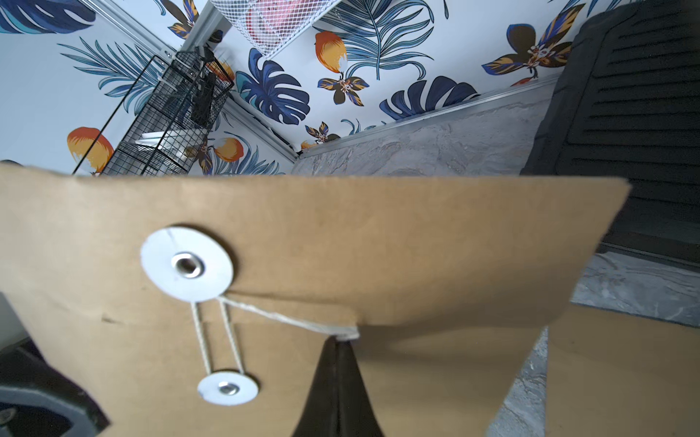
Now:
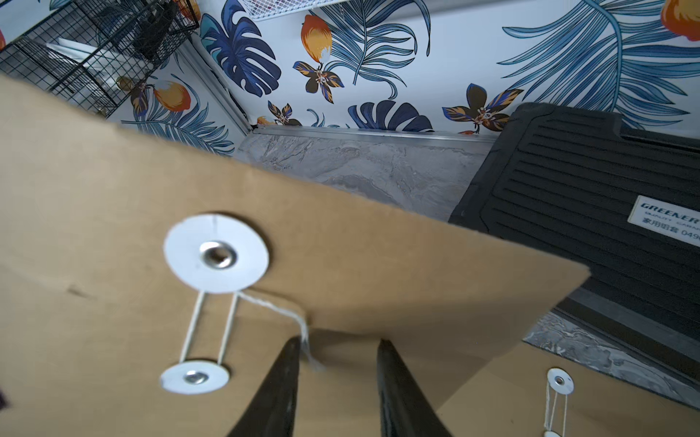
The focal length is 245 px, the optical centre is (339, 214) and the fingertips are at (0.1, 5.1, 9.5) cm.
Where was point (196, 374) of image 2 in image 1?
[228, 385]
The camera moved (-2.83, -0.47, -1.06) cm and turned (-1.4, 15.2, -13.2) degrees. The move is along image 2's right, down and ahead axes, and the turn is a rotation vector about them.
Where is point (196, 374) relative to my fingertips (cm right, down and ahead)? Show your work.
Same point in image 1: (228, 385)
Lens distortion: small
Without the rotation = (228, 385) rotated by (1.4, -15.2, 13.2) degrees = (94, 367)
Shift in x = 94 - 196 = -102 px
Pixels from centre = 94 - 339 = -245 px
Depth = (focal length * move right - pixels from centre * move ahead) / shift = (245 * (-2.83) - (-245) * (-1.06)) / (-102) = (-693.35 - 259.7) / (-102) = -953.05 / (-102) = 9.3 cm
Right of the camera ≈ -5.4 cm
Down from the camera ≈ 5.7 cm
Offset = (right, down, depth) - fingertips = (-5.4, 5.7, 9.3) - (0.1, 5.1, 9.5) = (-5.5, 0.6, -0.2) cm
Would closing now pinch that exact spot? no
